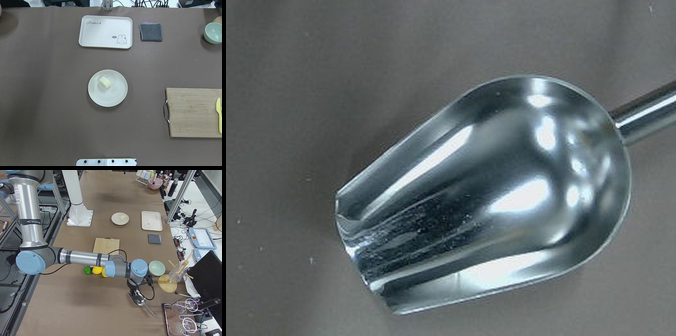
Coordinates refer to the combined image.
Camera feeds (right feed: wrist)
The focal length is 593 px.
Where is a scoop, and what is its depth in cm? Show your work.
Location: (489, 198)
Endpoints: (565, 82), (607, 242)
Size in pixels = √((607 - 565)² + (242 - 82)²) = 165 px
True size ≈ 7.7 cm
Distance = focal length × true size / size in pixels = 593 × 7.7 / 165 = 27.7 cm
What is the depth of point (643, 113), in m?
0.274
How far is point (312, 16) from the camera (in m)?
0.314
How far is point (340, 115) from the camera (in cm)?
31.5
